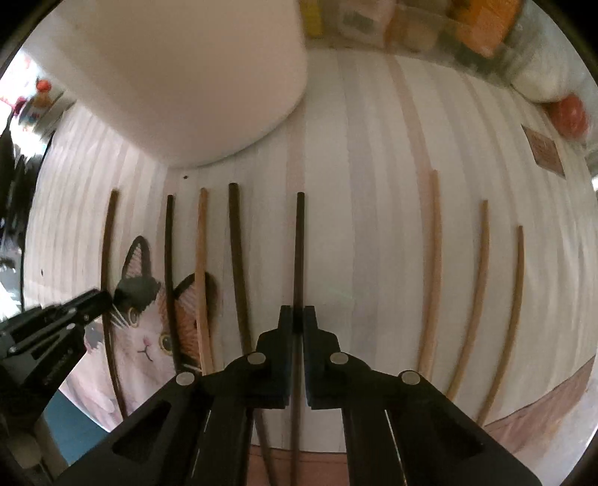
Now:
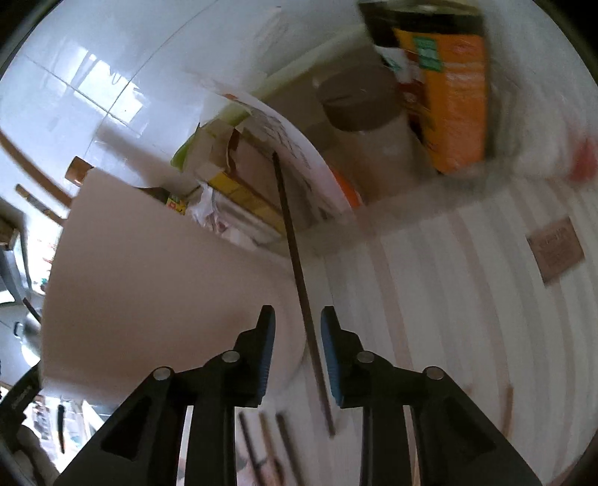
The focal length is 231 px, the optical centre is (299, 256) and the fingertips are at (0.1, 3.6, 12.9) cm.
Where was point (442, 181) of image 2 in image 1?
[456, 51]
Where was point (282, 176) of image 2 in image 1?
out of view
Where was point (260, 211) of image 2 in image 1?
out of view
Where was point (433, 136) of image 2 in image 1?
[467, 15]
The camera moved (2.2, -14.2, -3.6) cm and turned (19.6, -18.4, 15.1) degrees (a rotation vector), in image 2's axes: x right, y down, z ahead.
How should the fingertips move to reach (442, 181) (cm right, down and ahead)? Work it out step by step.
Same point in image 1: (456, 51)
Lens distortion: too large to triangulate
Estimated depth ≈ 18.3 cm
Right of the camera ≈ 13.9 cm
Down from the camera ≈ -7.3 cm
Offset = (right, down, depth) - fingertips = (13.9, -7.3, 18.3) - (0.1, 3.6, 12.9) = (13.8, -10.9, 5.4) cm
If I closed now, would that point be between the fingertips? no
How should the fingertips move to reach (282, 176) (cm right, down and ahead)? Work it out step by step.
Same point in image 1: out of view, so can't triangulate
Estimated depth ≈ 18.8 cm
Right of the camera ≈ -1.4 cm
Down from the camera ≈ -6.9 cm
Offset = (right, down, depth) - fingertips = (-1.4, -6.9, 18.8) - (0.1, 3.6, 12.9) = (-1.5, -10.5, 5.9) cm
If I closed now, would that point be between the fingertips? no
